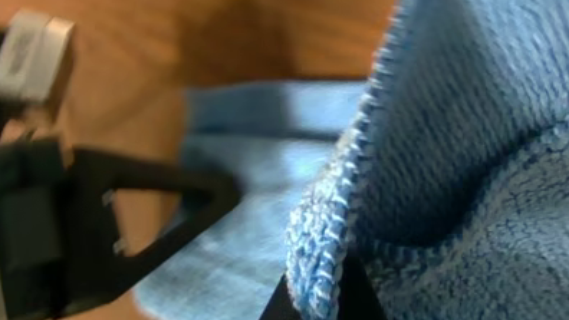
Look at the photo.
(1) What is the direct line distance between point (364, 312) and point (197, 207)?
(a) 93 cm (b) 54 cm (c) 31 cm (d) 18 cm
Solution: d
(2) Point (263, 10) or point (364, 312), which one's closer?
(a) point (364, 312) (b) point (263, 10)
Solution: a
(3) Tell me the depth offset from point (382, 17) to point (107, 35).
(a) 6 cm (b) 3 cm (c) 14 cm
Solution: c
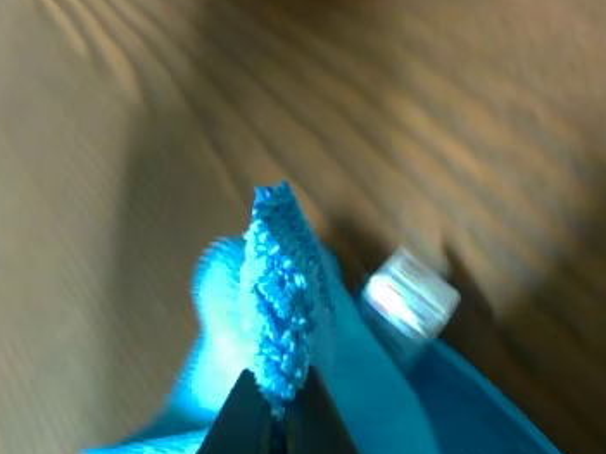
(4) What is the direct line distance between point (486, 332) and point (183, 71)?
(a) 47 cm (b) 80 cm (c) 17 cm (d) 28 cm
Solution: c
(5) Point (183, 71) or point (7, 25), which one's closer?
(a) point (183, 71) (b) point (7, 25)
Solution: a
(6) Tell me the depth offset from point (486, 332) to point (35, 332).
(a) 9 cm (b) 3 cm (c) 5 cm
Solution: a
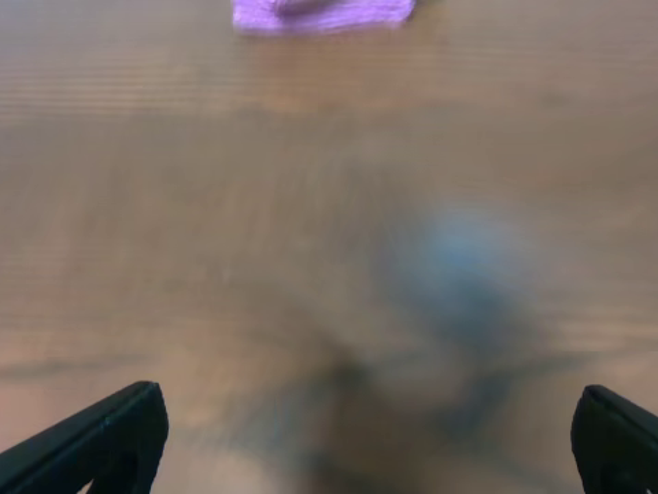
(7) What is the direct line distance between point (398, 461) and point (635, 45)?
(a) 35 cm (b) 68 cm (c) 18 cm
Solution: a
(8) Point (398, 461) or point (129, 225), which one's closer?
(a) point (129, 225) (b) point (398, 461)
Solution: b
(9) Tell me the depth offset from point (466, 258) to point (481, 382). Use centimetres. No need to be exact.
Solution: -4 cm
